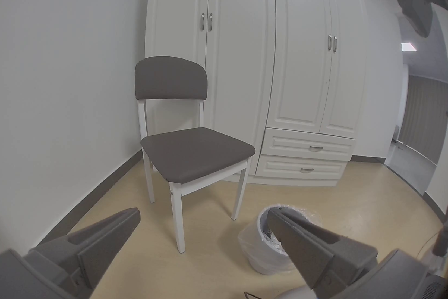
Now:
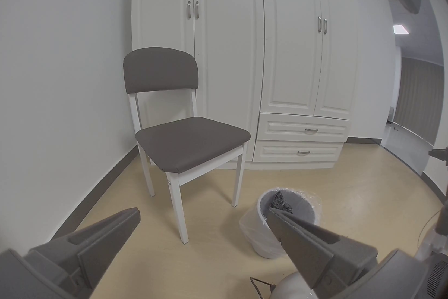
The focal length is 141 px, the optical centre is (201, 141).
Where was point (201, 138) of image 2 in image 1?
[206, 150]
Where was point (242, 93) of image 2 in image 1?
[249, 107]
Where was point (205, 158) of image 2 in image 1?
[209, 170]
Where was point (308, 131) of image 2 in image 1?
[313, 148]
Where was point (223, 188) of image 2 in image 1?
[223, 201]
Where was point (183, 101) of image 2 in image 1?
[191, 111]
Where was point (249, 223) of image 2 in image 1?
[248, 238]
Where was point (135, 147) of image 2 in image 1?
[139, 151]
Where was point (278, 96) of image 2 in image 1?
[285, 112]
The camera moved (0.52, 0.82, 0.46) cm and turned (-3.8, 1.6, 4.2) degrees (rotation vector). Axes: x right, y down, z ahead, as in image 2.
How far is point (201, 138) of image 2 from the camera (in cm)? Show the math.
In image 1: (206, 150)
Lens distortion: small
Corrected for the turn = (206, 150) rotated by (3.8, -1.6, -4.2) degrees = (202, 140)
Parallax in y = 140 - 138 = 2 px, too small to triangulate
Depth by eye ≈ 50.5 cm
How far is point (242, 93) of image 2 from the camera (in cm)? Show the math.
In image 1: (249, 107)
Lens distortion: small
Corrected for the turn = (249, 107) rotated by (3.8, -1.6, -4.2) degrees = (243, 94)
Parallax in x = 243 - 242 = 1 px, too small to triangulate
Depth by eye ≈ 79.8 cm
